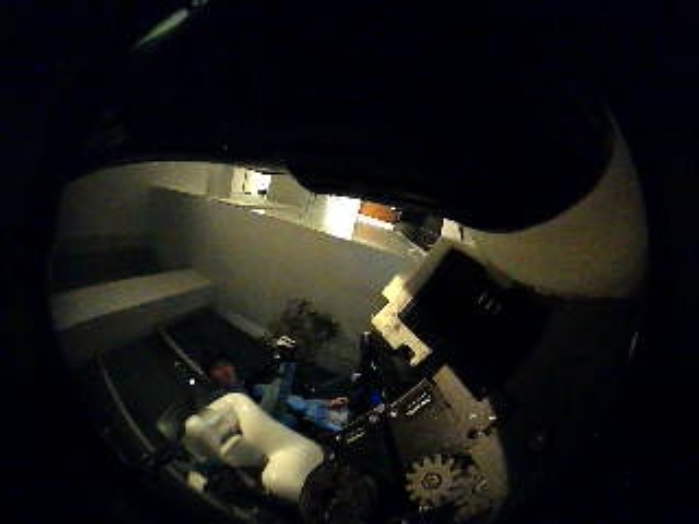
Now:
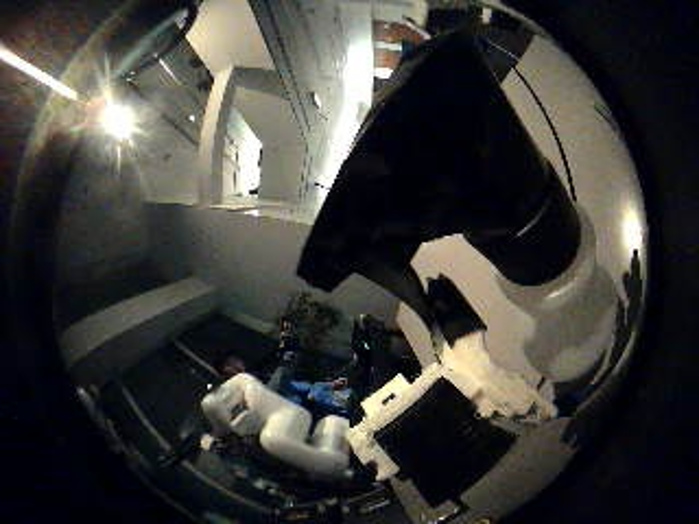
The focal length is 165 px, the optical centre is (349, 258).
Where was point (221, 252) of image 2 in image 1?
[222, 247]
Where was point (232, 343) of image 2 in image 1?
[221, 344]
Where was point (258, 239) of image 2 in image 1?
[263, 239]
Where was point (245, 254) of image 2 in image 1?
[247, 253]
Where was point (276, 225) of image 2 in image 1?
[282, 228]
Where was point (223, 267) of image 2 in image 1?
[222, 264]
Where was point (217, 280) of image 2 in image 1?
[214, 276]
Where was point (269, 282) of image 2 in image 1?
[268, 286]
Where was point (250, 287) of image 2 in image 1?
[247, 288]
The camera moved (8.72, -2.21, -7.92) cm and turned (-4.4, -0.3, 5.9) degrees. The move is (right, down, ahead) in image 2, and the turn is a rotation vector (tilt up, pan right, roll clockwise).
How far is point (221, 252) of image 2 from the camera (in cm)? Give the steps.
In image 1: (222, 247)
Lens distortion: too large to triangulate
Depth by eye ~ 215.6 cm
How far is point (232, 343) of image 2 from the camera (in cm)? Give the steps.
In image 1: (221, 344)
Lens distortion: too large to triangulate
Depth by eye ~ 203.4 cm
